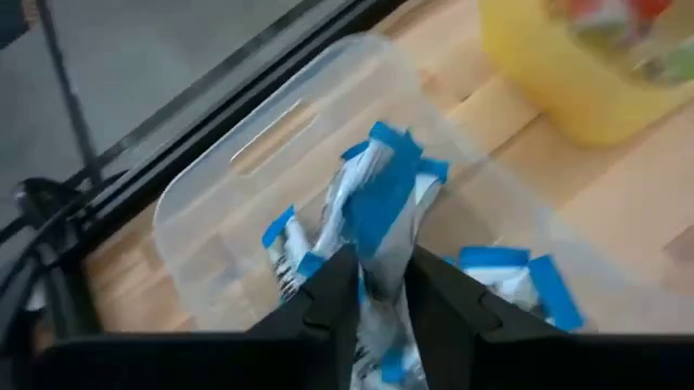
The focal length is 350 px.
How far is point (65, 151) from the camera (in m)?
1.624
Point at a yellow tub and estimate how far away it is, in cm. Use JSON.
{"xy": [601, 106], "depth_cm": 16.0}
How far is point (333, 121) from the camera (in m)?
0.249
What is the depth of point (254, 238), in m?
0.233
